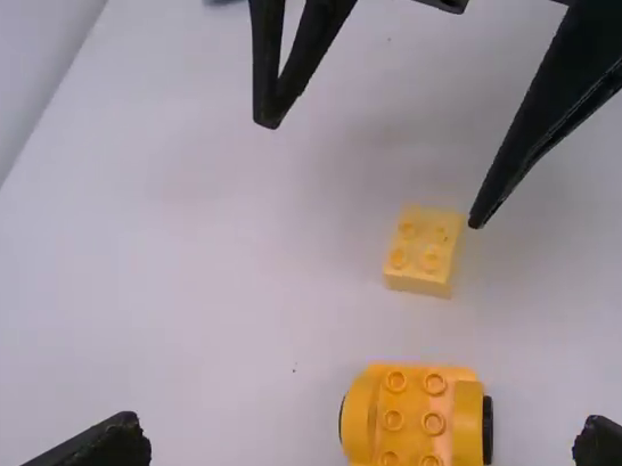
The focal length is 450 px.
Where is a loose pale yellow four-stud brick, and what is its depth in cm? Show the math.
Location: (422, 260)
Opposite edges: (414, 291), (432, 208)
Apparent size = sqrt((432 - 414)^2 + (291 - 208)^2) = 85 px
True size ≈ 4.3 cm
Distance from the camera = focal length * true size / apparent size = 450 * 4.3 / 85 = 22.8 cm
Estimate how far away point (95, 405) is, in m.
0.255
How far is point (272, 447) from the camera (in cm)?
21.4
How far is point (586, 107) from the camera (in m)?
0.153
